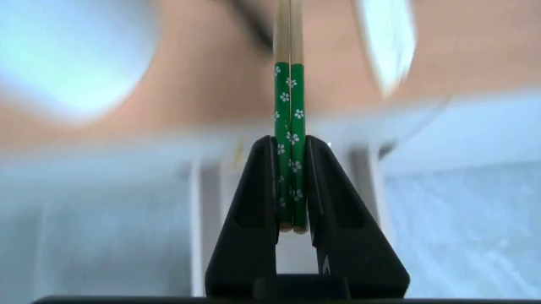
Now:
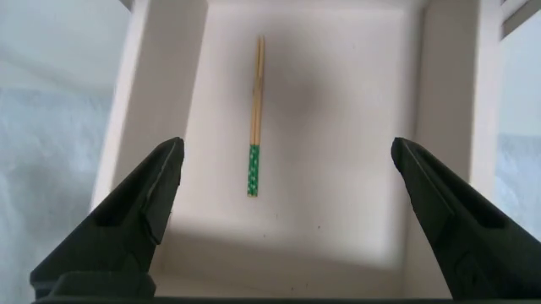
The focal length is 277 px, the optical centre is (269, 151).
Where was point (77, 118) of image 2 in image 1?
[112, 217]
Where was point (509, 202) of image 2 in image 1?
[453, 214]
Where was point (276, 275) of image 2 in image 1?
out of view
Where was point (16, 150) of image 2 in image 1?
[64, 255]
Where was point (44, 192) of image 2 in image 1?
[94, 286]
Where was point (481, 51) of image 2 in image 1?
[378, 176]
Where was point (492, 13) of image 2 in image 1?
[377, 161]
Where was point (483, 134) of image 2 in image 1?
[388, 217]
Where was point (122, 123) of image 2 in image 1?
[203, 244]
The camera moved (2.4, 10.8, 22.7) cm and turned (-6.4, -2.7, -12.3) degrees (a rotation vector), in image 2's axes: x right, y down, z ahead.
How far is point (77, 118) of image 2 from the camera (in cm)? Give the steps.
In image 1: (112, 217)
Lens distortion: small
Corrected for the turn = (112, 217) rotated by (6.4, 2.7, 12.3) degrees = (124, 152)
Disparity in x = 124 - 77 = 47 px
Pixels from centre = 124 - 269 = -145 px
Depth = (focal length * move right - pixels from centre * move ahead) / disparity = (277 * 2.4 - (-145) * 22.7) / 47 = (664.8 - (-3291.5)) / 47 = 3956.3 / 47 = 84.2 cm
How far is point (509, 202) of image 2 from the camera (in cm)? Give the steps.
In image 1: (453, 214)
Lens distortion: small
Corrected for the turn = (453, 214) rotated by (6.4, 2.7, 12.3) degrees = (452, 223)
Disparity in x = 452 - 509 = -57 px
Pixels from centre = 452 - 269 = 183 px
Depth = (focal length * move right - pixels from centre * move ahead) / disparity = (277 * 2.4 - 183 * 22.7) / (-57) = (664.8 - 4154.1) / (-57) = -3489.3 / (-57) = 61.2 cm
